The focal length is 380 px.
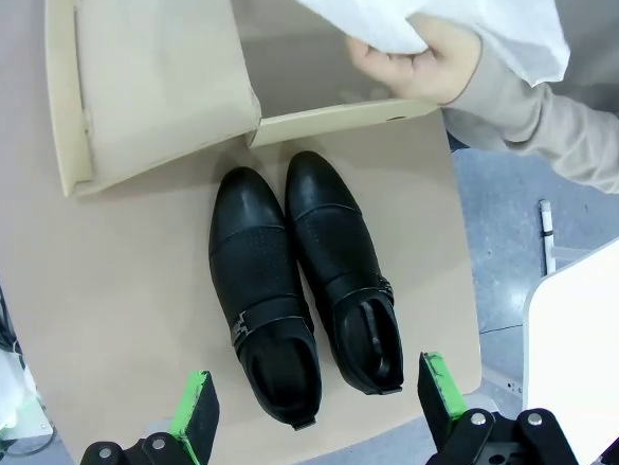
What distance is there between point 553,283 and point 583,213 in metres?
1.60

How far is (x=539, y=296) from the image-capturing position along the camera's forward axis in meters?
0.53

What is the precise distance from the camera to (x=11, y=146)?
1.150ft

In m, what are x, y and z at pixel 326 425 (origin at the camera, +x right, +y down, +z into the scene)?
(0.021, 0.249, 0.454)

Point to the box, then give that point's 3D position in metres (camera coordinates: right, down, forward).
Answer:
[149,75], at (-0.155, -0.152, 0.329)

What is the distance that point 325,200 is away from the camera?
39.6 cm

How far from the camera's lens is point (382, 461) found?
152.0cm

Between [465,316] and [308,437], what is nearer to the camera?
[308,437]

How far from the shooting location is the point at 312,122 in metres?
0.35

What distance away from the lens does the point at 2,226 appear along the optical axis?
352mm

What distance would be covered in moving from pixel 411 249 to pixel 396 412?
22.6 centimetres

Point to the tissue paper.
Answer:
(456,11)

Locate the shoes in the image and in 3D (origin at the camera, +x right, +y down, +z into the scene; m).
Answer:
(296, 288), at (-0.013, 0.055, 0.372)

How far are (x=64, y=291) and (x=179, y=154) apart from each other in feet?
0.72

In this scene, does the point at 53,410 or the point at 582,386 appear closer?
the point at 53,410

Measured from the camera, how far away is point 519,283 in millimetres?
1605

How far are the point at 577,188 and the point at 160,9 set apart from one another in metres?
2.10

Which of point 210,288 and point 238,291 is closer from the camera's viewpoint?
point 238,291

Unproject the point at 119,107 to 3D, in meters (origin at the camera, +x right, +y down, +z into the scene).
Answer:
(-0.197, -0.130, 0.350)

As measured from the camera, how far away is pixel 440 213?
47.9 centimetres
